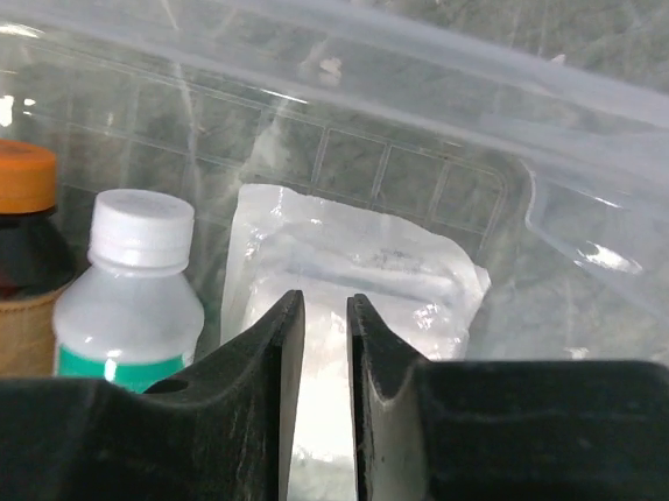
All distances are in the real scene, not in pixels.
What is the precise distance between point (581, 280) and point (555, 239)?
0.021 m

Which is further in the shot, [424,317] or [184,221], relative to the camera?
[424,317]

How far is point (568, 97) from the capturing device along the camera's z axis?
154mm

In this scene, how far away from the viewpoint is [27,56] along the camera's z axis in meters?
0.153

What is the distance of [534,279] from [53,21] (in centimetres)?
19.2

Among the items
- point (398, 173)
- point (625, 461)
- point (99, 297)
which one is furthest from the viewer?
point (398, 173)

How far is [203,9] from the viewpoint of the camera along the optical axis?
0.148 m

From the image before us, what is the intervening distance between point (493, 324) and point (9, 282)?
0.168 metres

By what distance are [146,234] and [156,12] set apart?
7.5 cm

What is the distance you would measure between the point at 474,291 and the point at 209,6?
13.5 centimetres

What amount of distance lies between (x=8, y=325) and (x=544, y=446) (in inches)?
6.18

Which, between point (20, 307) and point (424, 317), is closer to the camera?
point (20, 307)

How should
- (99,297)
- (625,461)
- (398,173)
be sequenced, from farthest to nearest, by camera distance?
(398,173) → (99,297) → (625,461)

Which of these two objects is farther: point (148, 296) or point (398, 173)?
point (398, 173)

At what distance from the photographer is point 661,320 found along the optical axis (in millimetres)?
180

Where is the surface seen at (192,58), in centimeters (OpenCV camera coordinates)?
(-4.7, -6.4, 15.3)

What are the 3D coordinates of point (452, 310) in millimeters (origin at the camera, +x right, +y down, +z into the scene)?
(45, 23, 173)

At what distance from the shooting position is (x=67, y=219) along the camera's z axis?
0.560 feet

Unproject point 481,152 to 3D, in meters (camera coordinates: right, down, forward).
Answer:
(0.052, -0.035, 0.160)

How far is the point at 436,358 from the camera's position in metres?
0.176

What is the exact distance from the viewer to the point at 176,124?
0.523 ft

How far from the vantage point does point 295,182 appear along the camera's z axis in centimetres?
16.5

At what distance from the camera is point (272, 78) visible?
0.506 feet
